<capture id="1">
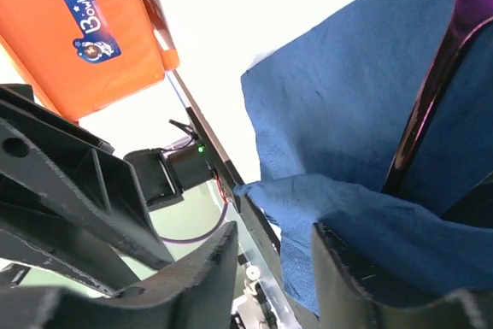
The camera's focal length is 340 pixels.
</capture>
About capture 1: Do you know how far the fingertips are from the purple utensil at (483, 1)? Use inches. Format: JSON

{"value_in": 4.4}

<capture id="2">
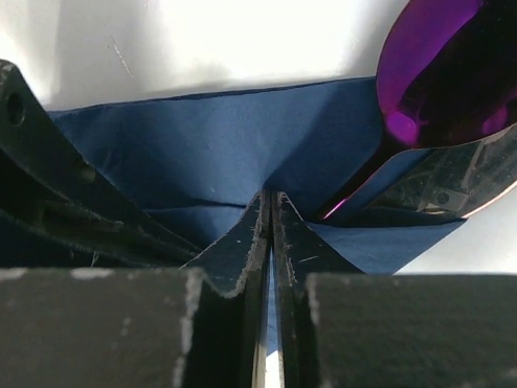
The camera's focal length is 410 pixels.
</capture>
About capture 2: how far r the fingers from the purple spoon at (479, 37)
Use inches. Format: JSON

{"value_in": 3.3}

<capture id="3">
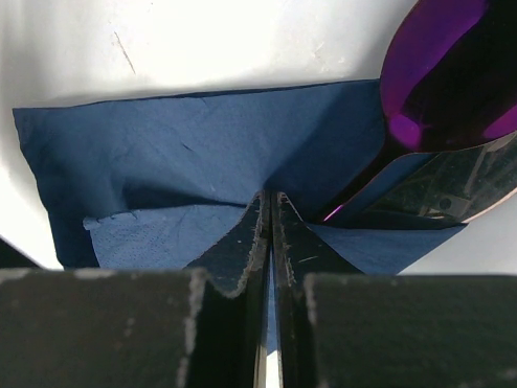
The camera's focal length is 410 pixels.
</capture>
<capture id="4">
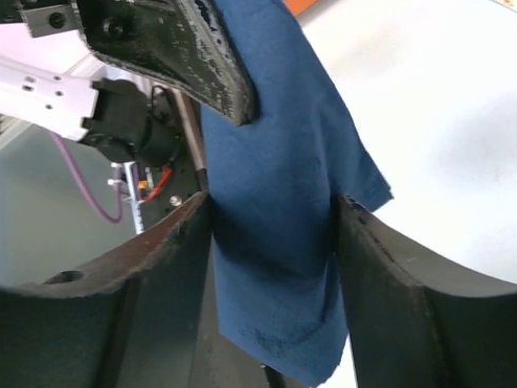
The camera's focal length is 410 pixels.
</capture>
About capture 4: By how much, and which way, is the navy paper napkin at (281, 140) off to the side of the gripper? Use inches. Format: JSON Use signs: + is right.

{"right_in": 0.1}

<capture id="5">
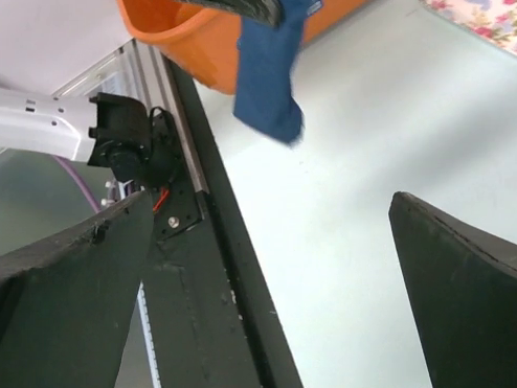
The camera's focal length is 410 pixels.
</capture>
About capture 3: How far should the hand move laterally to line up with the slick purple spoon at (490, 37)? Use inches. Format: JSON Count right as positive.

{"right_in": 2.1}

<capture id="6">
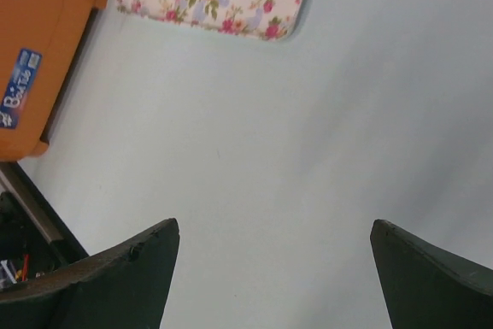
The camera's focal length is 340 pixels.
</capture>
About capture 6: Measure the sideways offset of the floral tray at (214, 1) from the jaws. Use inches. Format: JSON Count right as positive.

{"right_in": -3.0}

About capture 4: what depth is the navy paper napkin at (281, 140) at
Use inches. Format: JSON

{"value_in": 4.4}

